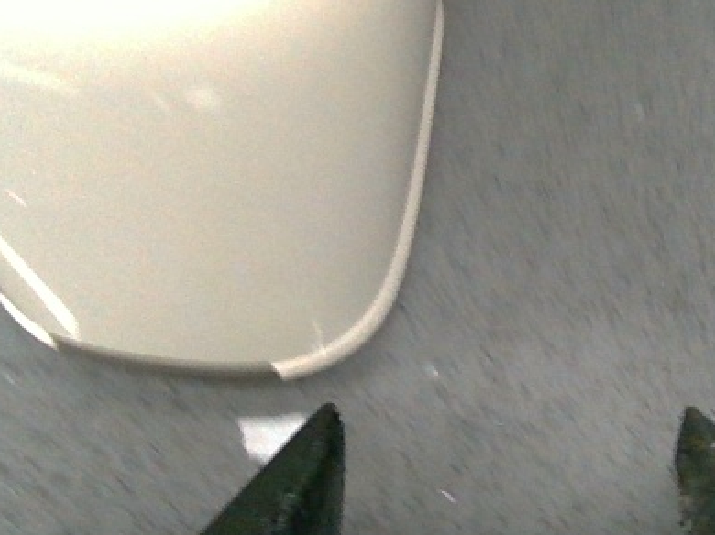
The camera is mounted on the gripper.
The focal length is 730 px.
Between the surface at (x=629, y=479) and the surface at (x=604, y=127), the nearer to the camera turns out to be the surface at (x=629, y=479).
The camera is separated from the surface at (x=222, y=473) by 25 centimeters.
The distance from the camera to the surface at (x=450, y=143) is 34 centimeters.
